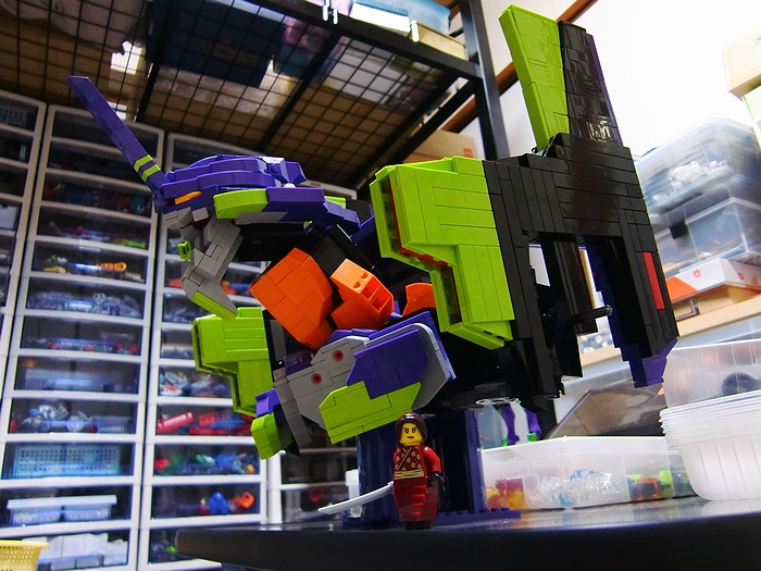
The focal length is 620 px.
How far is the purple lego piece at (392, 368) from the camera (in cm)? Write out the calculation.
Edge pixels: (346, 383), (427, 351)
True size ≈ 4.4 cm
Size in pixels = √((427 − 346)² + (383 − 351)²) = 87 px
Distance = focal length × true size ÷ size in pixels = 620 × 4.4 ÷ 87 = 31.4 cm
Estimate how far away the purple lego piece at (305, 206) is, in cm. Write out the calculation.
Edge pixels: (263, 210), (359, 222)
True size ≈ 5.3 cm
Size in pixels = √((359 − 263)² + (222 − 210)²) = 97 px
Distance = focal length × true size ÷ size in pixels = 620 × 5.3 ÷ 97 = 33.9 cm
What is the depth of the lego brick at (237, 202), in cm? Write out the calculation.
Edge pixels: (214, 208), (267, 198)
True size ≈ 2.8 cm
Size in pixels = √((267 − 214)² + (208 − 198)²) = 54 px
Distance = focal length × true size ÷ size in pixels = 620 × 2.8 ÷ 54 = 32.1 cm
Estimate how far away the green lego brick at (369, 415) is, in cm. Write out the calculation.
Edge pixels: (323, 420), (420, 384)
True size ≈ 5.1 cm
Size in pixels = √((420 − 323)² + (420 − 384)²) = 103 px
Distance = focal length × true size ÷ size in pixels = 620 × 5.1 ÷ 103 = 30.7 cm
